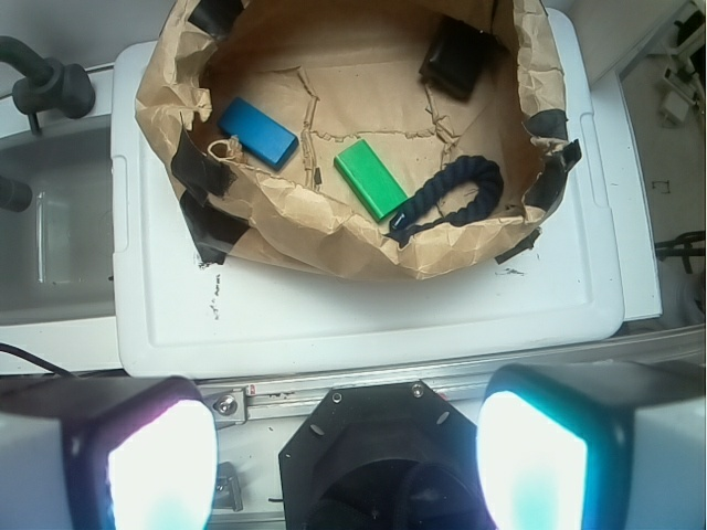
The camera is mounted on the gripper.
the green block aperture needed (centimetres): 3.4
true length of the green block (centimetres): 6.5
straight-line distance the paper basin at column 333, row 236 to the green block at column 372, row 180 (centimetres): 11.1
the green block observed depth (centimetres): 29.3
